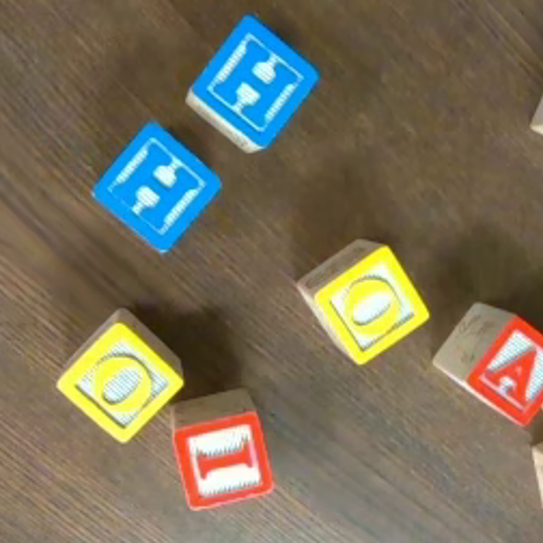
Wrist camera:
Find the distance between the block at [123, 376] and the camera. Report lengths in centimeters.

22.9 centimeters.

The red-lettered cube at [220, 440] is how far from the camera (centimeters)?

23.6 centimeters.

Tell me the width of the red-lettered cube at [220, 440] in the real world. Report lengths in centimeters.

3.0 centimeters.

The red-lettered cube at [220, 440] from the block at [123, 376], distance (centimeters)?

3.9 centimeters.

